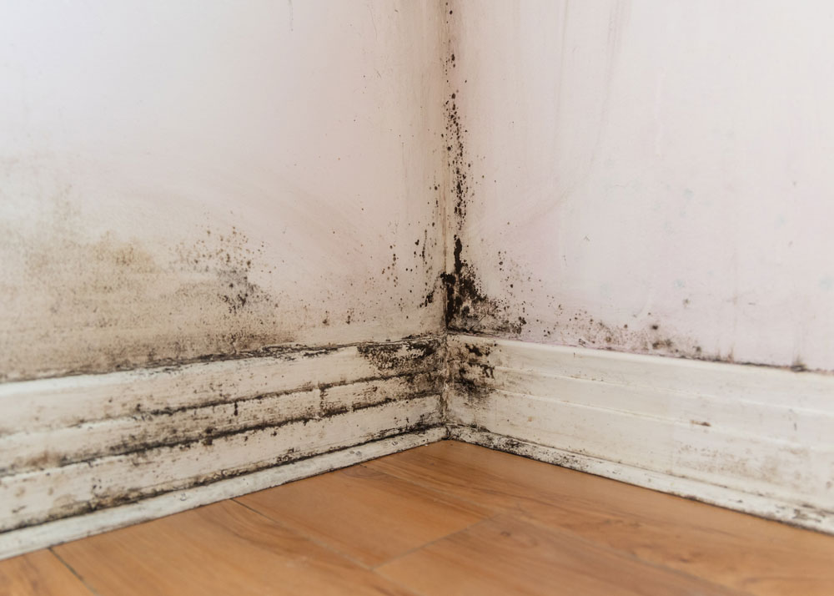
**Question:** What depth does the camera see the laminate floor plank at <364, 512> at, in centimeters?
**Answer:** The depth is 64.9cm.

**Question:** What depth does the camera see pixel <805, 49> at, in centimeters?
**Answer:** The depth is 60.8cm.

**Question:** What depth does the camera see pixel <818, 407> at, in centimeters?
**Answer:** The depth is 61.2cm.

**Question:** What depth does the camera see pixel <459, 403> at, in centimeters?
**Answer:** The depth is 85.0cm.

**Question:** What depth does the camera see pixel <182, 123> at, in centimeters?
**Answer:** The depth is 66.2cm.

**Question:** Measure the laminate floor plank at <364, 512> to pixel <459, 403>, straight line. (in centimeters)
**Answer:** Just about 22.7cm.

